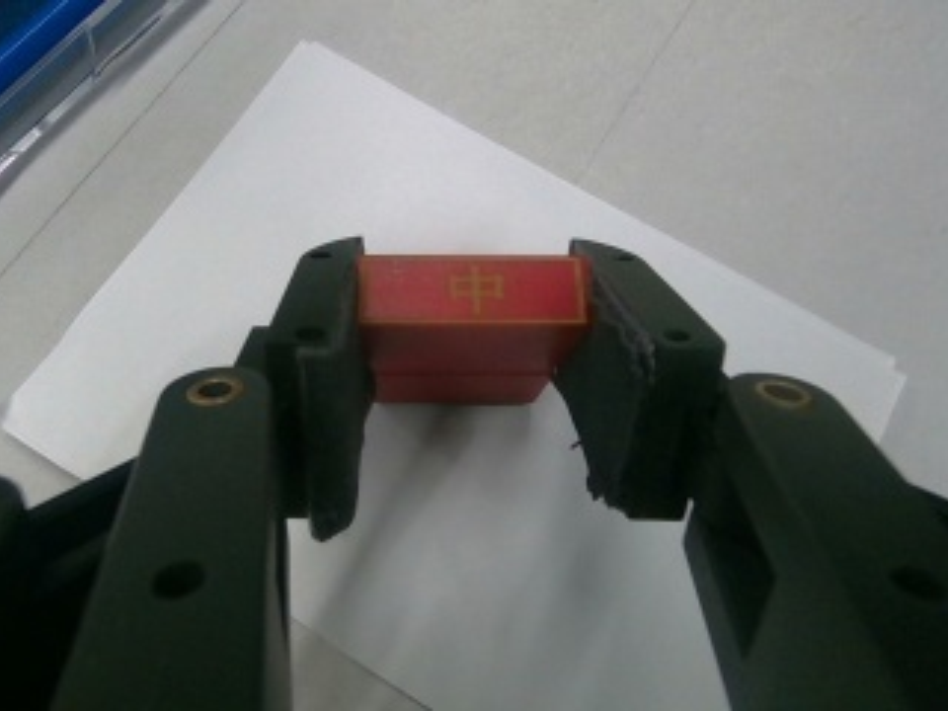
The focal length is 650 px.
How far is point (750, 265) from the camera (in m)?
0.14
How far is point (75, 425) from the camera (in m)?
0.12
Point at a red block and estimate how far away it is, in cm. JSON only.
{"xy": [469, 321], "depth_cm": 8.0}
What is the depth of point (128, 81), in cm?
14.6
